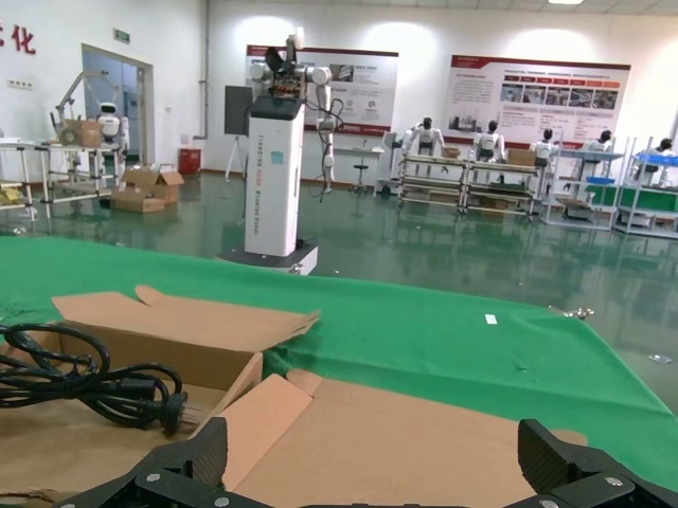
range to the surface at [123, 90] (m): 5.81
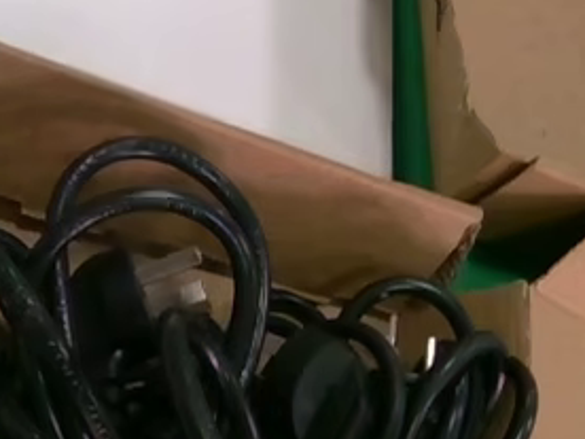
range to the surface at [316, 198] (m): 0.27
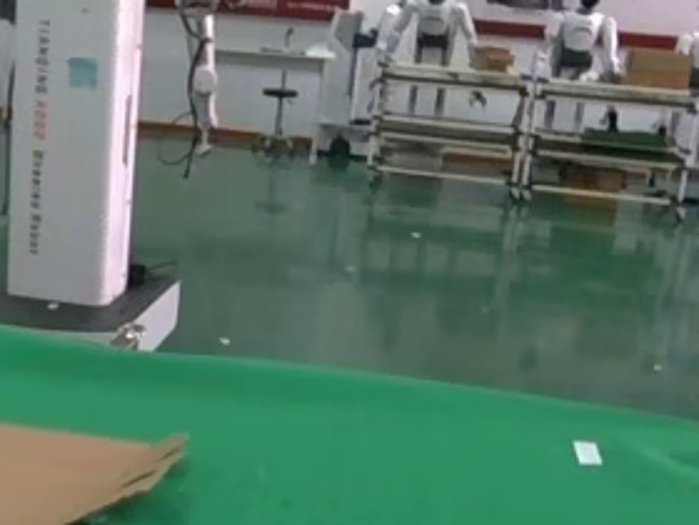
range to the surface at [203, 521] (m): 0.56
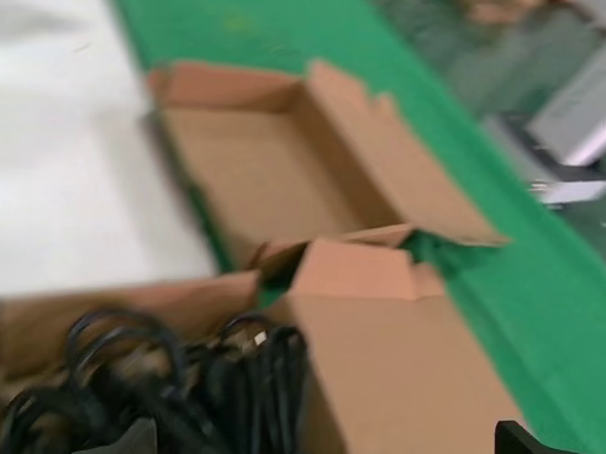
range to the surface at [226, 288] (m): 0.35
